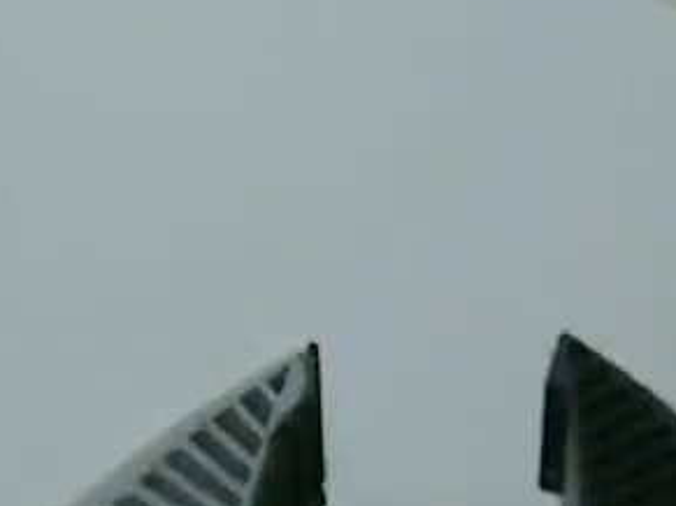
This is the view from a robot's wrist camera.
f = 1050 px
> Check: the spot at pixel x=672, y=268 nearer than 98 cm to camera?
yep
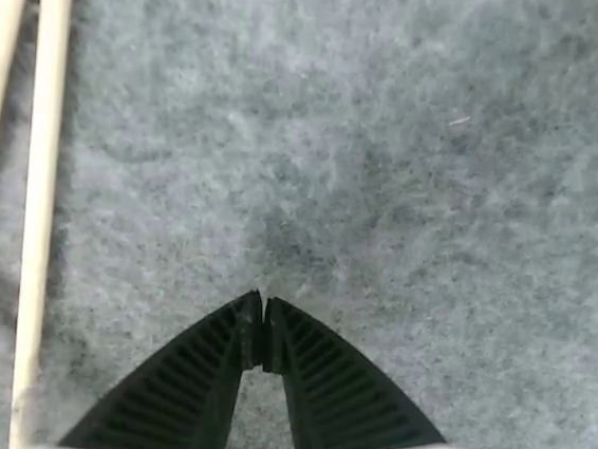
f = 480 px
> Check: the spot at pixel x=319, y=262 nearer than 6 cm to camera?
nope
